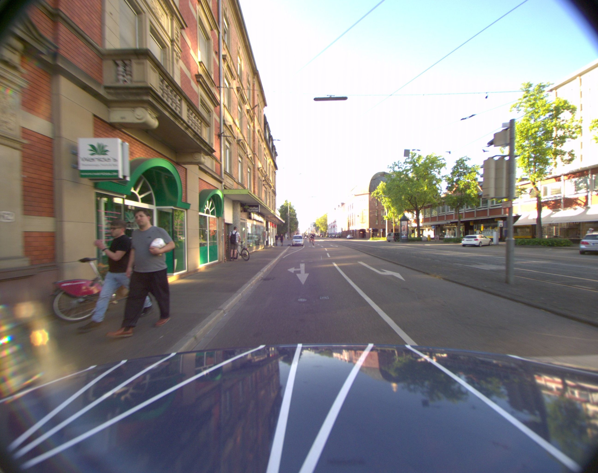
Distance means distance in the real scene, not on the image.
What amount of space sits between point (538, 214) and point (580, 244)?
380 inches

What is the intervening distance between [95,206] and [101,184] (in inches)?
64.3

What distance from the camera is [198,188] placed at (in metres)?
8.83

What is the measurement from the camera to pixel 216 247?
10740 millimetres

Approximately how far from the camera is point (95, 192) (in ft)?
13.6

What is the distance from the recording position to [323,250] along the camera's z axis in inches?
863

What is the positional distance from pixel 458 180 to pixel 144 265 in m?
40.6

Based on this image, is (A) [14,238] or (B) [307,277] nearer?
(A) [14,238]

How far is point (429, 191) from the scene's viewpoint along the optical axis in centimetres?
3825

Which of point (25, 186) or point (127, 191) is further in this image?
point (127, 191)

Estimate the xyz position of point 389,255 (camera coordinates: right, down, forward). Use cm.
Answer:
(667, 122, 1576)

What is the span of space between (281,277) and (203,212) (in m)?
4.42

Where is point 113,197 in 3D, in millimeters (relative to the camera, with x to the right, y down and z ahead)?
(-4046, -897, 4561)

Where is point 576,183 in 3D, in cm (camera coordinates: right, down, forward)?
(2951, -590, 2245)

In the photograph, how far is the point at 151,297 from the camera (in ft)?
10.6

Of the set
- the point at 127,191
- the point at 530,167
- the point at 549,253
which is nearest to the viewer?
the point at 127,191

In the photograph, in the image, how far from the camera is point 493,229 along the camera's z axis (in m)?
37.1

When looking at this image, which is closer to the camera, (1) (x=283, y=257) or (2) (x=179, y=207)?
(2) (x=179, y=207)

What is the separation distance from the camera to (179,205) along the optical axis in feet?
22.7

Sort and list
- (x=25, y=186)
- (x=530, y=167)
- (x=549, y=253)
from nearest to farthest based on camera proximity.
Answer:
(x=25, y=186)
(x=549, y=253)
(x=530, y=167)

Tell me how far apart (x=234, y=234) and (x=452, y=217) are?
142ft

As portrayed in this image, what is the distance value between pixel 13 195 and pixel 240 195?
821cm

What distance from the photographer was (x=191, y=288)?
6.38 m
